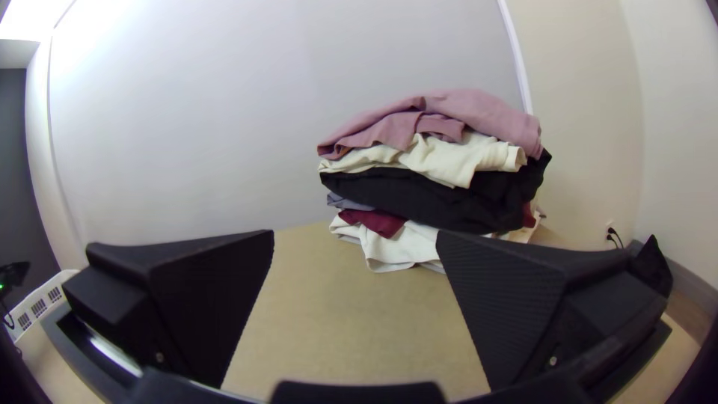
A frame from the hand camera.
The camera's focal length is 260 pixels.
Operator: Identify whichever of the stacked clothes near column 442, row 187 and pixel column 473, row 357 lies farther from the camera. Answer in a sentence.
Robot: Given the stacked clothes near column 442, row 187 and pixel column 473, row 357, the farther one from the lens is the stacked clothes near column 442, row 187.
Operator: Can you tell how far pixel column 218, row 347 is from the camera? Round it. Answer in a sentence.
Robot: The camera is separated from pixel column 218, row 347 by 0.05 m.
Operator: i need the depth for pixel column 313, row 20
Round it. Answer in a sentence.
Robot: Judging by eye, pixel column 313, row 20 is 0.56 m from the camera.
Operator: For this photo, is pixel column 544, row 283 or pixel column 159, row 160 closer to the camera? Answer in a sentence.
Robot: In the comparison between pixel column 544, row 283 and pixel column 159, row 160, the closer to the camera is pixel column 544, row 283.
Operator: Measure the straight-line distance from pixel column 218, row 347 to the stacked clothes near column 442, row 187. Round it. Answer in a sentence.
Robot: The actual distance between pixel column 218, row 347 and the stacked clothes near column 442, row 187 is close to 0.25 m.
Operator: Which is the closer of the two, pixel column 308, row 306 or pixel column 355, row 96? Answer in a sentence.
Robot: Of pixel column 308, row 306 and pixel column 355, row 96, the shallower in depth is pixel column 308, row 306.
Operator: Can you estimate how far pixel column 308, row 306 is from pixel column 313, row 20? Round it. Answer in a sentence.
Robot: The Euclidean distance from pixel column 313, row 20 to pixel column 308, row 306 measures 0.61 m.
